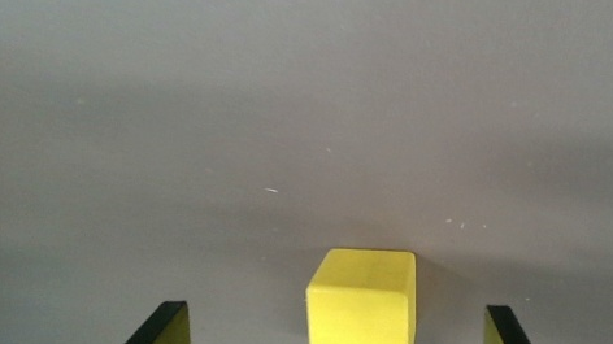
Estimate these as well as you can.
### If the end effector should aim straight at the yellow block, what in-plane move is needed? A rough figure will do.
1 cm right, then 4 cm down

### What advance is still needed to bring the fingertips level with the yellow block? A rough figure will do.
7 cm

